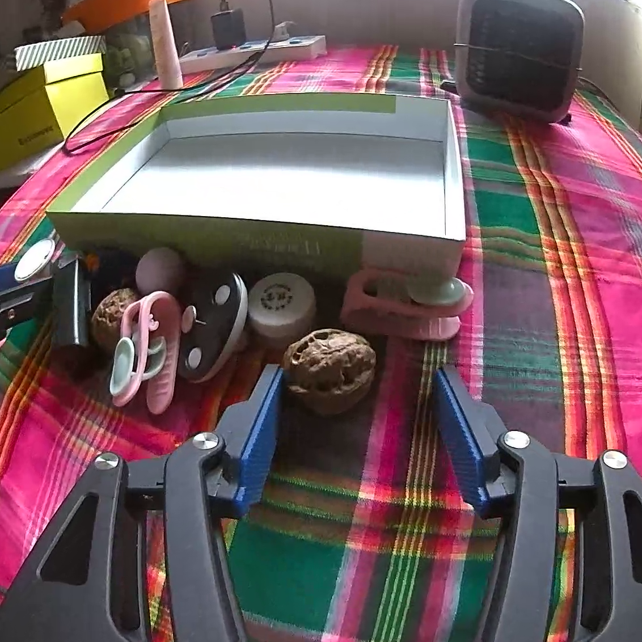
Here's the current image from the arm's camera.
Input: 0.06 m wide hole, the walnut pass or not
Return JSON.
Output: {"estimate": true}
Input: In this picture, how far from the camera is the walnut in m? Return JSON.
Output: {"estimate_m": 0.11}
